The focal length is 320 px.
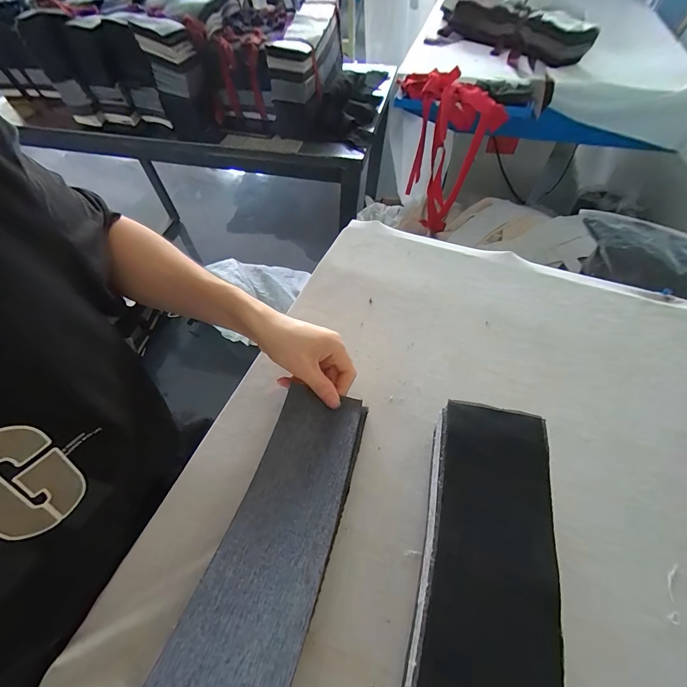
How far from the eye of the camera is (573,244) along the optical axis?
90.4 centimetres

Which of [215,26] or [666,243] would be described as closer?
[666,243]

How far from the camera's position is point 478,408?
1.023 feet

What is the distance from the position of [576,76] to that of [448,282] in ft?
2.715

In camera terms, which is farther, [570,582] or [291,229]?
[291,229]

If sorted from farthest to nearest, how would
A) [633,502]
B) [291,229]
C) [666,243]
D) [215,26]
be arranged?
[291,229] → [215,26] → [666,243] → [633,502]

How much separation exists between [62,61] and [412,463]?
1.119 m

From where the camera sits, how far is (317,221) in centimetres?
202.0

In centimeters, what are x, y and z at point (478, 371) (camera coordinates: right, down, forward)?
(16.9, 3.5, 40.4)

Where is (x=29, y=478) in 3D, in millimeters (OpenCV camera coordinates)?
(-229, 98, 236)

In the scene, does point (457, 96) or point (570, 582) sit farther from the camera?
point (457, 96)

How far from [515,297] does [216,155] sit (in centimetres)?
82.9

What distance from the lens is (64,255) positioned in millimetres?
249

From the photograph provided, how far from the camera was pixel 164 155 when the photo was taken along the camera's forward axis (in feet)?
2.964

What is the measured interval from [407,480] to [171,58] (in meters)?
0.951

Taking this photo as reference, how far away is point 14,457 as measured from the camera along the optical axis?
0.224 metres

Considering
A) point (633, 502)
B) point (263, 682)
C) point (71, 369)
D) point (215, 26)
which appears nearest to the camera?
point (263, 682)

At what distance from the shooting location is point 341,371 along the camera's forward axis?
36.1 cm

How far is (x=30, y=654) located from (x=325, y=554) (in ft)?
0.799

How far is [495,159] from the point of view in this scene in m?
1.463

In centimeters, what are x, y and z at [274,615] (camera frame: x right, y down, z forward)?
(-5.1, 20.1, 23.9)

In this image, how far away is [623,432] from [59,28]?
1246 mm

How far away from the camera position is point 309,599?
246mm
